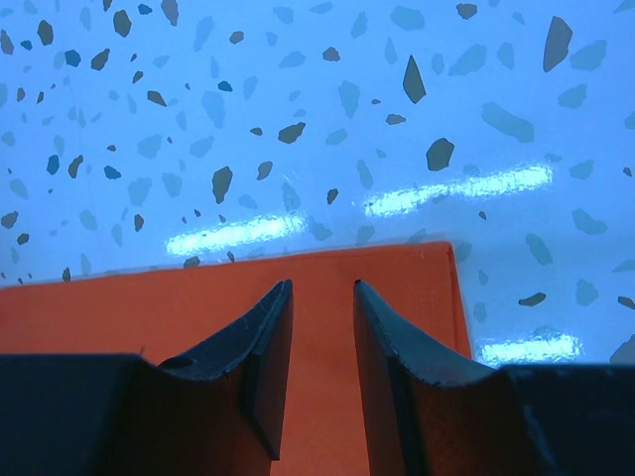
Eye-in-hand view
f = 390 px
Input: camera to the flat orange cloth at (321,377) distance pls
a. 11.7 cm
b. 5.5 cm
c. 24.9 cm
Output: c
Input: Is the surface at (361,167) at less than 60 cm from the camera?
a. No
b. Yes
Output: b
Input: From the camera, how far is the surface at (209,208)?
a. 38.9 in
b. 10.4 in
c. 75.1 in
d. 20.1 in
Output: b
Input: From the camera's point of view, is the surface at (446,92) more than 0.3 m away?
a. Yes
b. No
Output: b
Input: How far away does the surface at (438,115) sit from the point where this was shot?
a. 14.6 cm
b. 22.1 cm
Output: b
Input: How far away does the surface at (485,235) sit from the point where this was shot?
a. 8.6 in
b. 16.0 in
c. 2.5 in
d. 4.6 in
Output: a
